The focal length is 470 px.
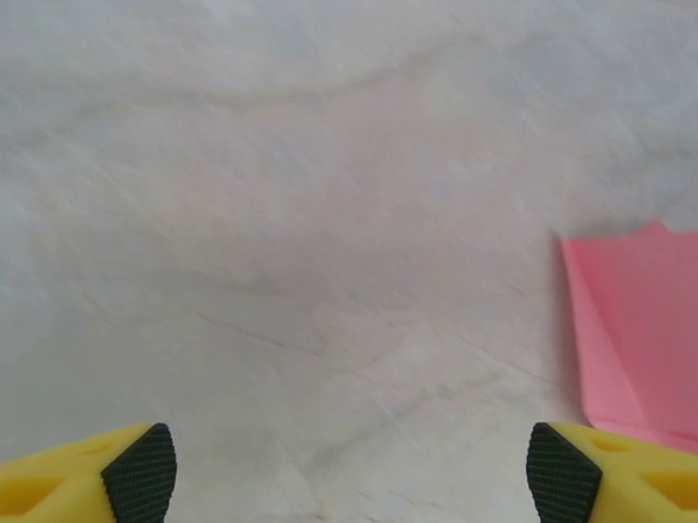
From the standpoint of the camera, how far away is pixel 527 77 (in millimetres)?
312

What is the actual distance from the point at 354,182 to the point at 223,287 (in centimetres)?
9.0

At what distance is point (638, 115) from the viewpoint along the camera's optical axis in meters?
0.322

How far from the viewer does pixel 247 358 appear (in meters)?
0.205

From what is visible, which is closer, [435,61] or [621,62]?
[435,61]

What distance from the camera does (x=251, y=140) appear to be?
24.8 cm

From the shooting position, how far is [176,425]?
18.9 cm

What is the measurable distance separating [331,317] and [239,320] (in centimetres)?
4.3

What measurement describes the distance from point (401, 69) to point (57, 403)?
0.833 ft

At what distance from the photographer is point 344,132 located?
26.3 centimetres

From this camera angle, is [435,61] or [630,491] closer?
[630,491]

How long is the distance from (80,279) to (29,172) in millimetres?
60

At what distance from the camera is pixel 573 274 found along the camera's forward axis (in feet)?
0.855

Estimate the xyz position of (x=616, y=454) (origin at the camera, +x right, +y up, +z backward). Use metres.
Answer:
(0.043, -0.031, -0.073)

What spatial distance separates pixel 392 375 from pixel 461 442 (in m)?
0.044

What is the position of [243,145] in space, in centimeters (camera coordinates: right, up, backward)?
(-5.5, 6.1, -24.6)

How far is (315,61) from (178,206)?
0.123m

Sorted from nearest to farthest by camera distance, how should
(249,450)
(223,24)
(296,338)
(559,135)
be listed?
(249,450) < (296,338) < (223,24) < (559,135)

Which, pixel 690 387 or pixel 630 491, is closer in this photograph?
pixel 630 491

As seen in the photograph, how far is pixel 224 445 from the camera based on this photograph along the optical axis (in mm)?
190

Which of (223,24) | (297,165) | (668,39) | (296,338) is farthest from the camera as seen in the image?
(668,39)

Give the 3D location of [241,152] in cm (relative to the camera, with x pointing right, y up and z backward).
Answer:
(-5.6, 5.7, -24.4)

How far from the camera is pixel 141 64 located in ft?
0.821
